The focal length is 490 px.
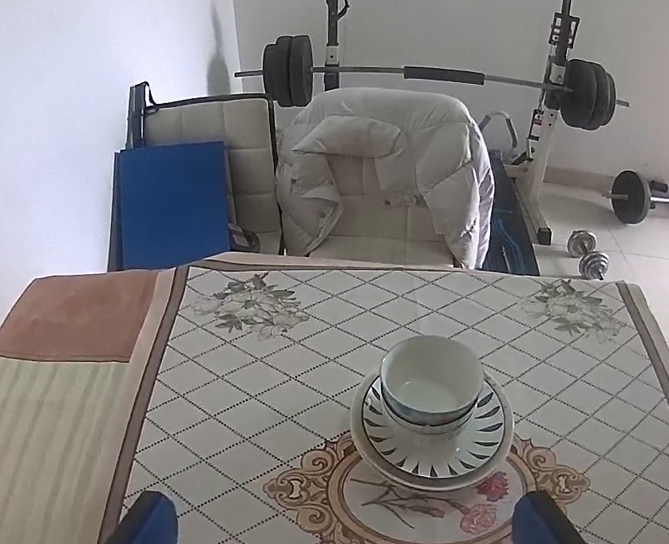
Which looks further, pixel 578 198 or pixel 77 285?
pixel 578 198

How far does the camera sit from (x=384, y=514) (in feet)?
1.669

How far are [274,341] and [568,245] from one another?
5.704 ft

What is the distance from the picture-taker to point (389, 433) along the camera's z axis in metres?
0.567

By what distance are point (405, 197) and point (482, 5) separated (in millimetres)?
1340

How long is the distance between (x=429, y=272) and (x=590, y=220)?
183.6 cm

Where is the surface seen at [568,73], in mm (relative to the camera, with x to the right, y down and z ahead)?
(982, -897, 1824)

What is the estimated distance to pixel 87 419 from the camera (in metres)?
0.617

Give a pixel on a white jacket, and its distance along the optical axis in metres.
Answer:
(387, 177), 1.289 metres

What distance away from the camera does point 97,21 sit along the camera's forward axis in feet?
3.340

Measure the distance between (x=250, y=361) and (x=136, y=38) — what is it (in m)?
1.085

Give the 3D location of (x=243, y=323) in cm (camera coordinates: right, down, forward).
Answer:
(-14.2, 7.8, 75.2)

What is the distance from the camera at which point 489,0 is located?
1.959 meters

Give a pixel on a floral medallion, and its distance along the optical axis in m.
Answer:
(419,521), 0.500 m

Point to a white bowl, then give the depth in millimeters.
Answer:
(431,381), 534 millimeters

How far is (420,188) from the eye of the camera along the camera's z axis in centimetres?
128.3

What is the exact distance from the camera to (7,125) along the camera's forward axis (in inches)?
29.72

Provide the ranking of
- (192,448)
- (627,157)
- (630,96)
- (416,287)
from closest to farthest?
1. (192,448)
2. (416,287)
3. (630,96)
4. (627,157)

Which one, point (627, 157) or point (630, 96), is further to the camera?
point (627, 157)

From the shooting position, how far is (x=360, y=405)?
57.5 cm
